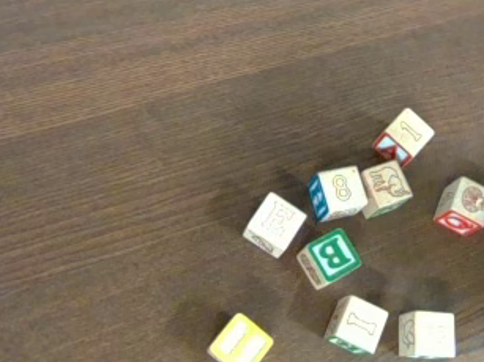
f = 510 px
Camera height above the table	35.8 centimetres.
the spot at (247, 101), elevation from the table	0.0 centimetres.
